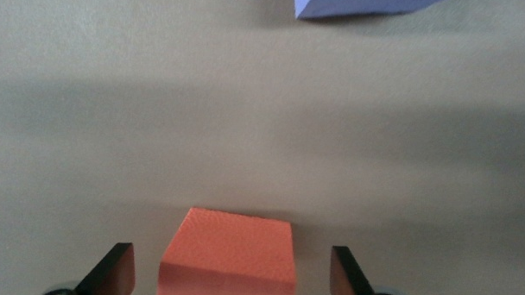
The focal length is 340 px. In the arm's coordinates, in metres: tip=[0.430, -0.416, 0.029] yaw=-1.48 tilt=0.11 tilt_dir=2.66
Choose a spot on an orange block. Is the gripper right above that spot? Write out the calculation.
Orange block: pixel (227, 286)
Spot straight below the gripper: (232, 262)
Offset right in the image: about 0.000 m
Offset up in the image: about 0.003 m
Image right, in the arm's axes = (cos(yaw), sin(yaw)) = (cos(-1.48), sin(-1.48)) = (0.091, -0.996)
Image up, in the arm's axes = (-sin(yaw), cos(yaw)) = (0.996, 0.091)
Move = offset right * image right + offset up * image up = 0.000 * (0.091, -0.996) + 0.003 * (0.996, 0.091) = (0.003, 0.000) m
Goal = tip + move = (0.430, -0.416) + (0.003, 0.000) = (0.433, -0.416) m
Distance to move = sqrt(0.003^2 + 0.000^2) = 0.003 m
Lined up (within 0.02 m)? 0.003 < 0.02, so yes
